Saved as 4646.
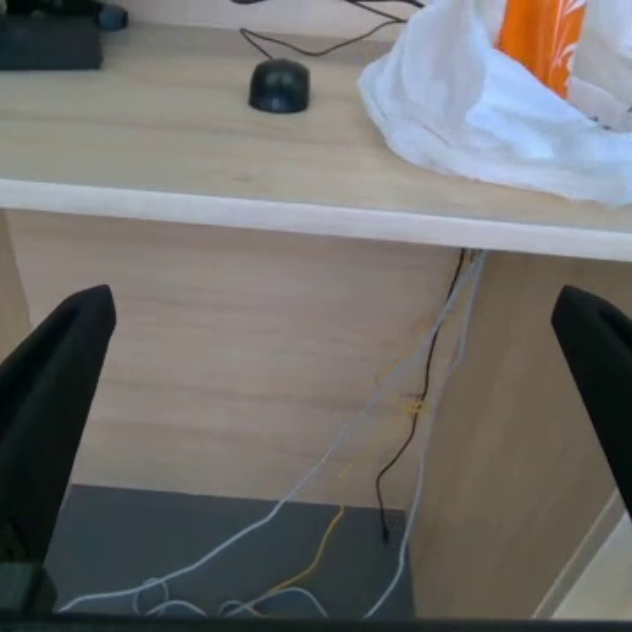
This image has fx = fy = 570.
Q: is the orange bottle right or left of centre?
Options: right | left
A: right
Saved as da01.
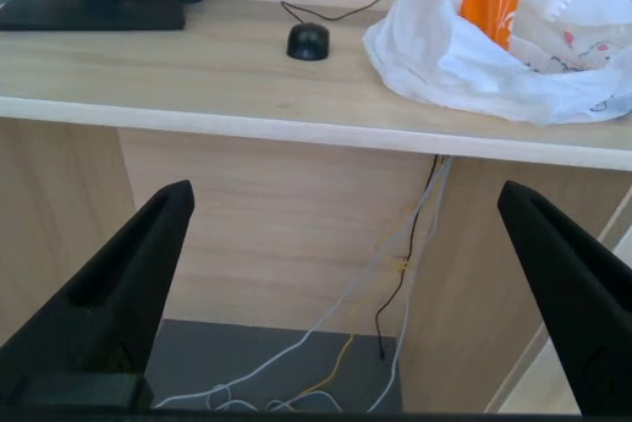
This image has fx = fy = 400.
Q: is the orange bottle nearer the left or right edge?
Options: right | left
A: right
